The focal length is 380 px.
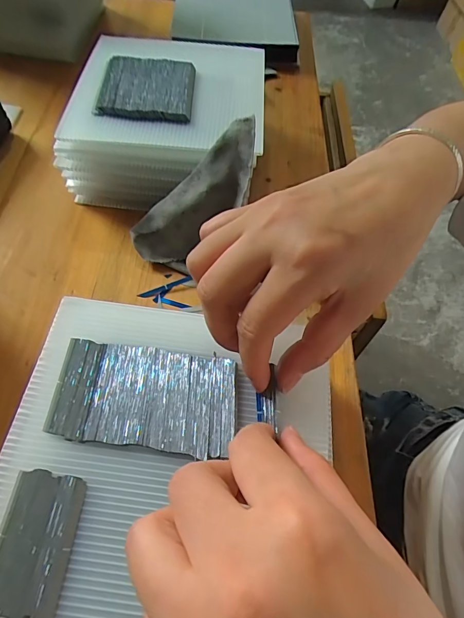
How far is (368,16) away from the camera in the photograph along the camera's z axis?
66.04 inches

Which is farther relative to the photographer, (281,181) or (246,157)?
(281,181)

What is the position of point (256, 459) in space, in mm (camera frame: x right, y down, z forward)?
(9, 53, 135)

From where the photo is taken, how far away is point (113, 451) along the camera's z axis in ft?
0.628

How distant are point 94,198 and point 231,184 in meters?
0.136

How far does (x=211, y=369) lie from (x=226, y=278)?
2.38 inches

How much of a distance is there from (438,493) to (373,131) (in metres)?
1.502

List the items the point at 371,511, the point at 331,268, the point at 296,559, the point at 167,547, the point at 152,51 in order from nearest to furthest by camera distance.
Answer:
the point at 296,559 → the point at 167,547 → the point at 331,268 → the point at 371,511 → the point at 152,51

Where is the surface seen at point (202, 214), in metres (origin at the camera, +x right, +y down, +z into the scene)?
(-0.023, -0.074, 0.302)

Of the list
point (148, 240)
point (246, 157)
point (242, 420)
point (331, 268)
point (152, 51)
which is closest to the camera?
point (331, 268)

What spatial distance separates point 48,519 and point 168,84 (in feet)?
1.074

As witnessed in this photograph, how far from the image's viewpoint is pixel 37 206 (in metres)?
0.350

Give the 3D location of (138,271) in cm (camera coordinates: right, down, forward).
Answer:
(-7.8, -3.1, 32.0)

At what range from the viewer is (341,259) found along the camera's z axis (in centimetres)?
16.3

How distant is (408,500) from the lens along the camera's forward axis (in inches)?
13.61

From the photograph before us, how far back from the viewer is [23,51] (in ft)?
1.485

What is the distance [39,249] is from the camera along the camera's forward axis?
12.76 inches

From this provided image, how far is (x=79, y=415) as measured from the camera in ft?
0.643

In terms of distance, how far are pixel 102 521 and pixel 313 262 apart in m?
0.150

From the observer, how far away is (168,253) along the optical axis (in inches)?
12.57

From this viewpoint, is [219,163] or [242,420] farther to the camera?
[219,163]

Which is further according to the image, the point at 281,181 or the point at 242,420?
the point at 281,181

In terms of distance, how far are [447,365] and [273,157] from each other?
3.301ft
